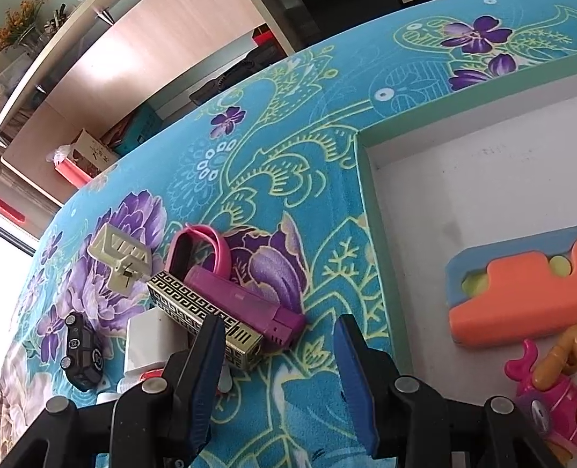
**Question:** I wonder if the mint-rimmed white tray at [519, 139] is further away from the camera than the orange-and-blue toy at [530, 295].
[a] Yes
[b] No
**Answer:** [a]

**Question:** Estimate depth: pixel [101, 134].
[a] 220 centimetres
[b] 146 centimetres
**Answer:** [b]

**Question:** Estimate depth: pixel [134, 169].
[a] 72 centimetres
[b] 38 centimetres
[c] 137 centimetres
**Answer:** [b]

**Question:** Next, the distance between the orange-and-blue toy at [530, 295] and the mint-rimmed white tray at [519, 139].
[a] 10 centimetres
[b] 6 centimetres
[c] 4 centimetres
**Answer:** [a]

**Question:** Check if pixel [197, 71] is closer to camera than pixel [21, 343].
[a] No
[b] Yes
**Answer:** [a]

